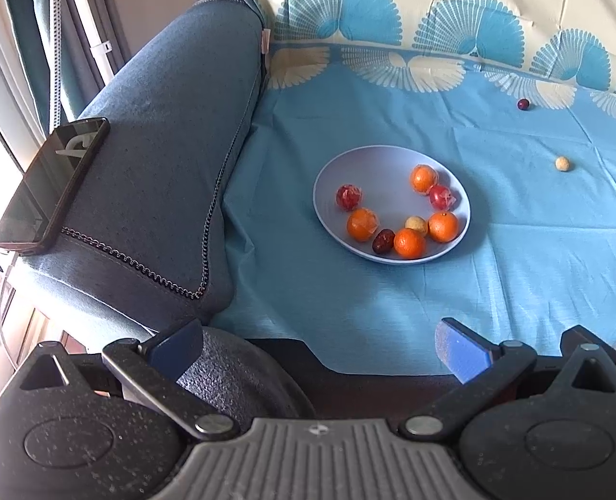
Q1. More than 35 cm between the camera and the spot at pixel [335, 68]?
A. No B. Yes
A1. B

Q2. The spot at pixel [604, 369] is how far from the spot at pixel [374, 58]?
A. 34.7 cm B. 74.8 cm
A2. B

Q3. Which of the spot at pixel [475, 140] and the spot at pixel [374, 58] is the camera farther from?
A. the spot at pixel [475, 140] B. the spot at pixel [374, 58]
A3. B

